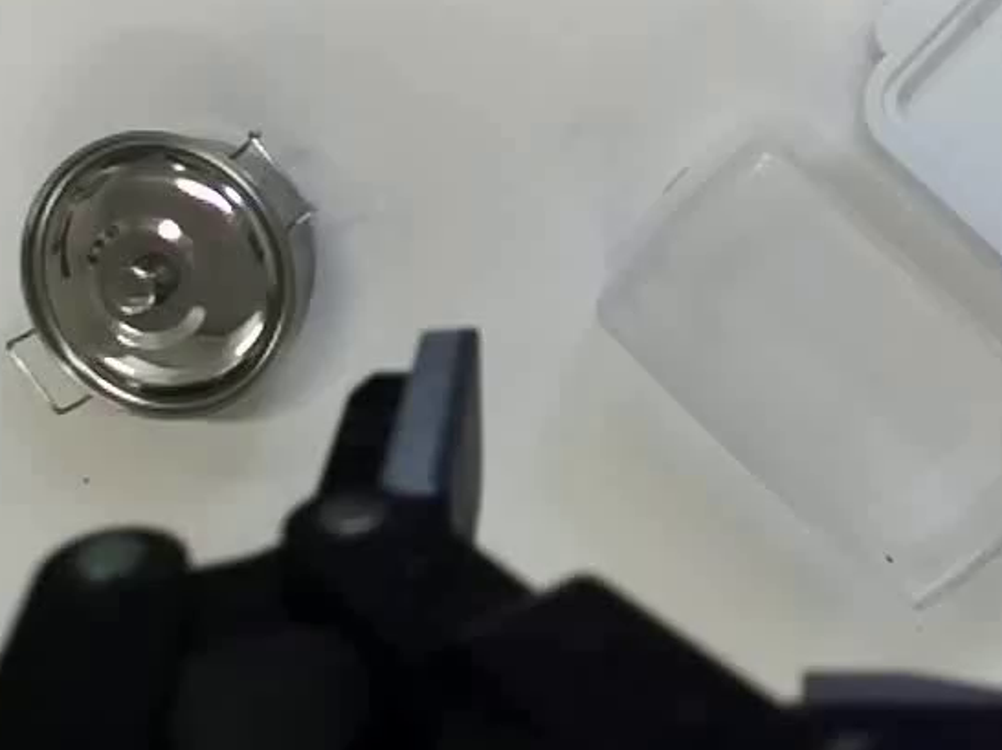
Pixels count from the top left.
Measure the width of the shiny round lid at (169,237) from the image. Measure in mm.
~96 mm

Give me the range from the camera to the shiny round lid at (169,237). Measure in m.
~0.438 m

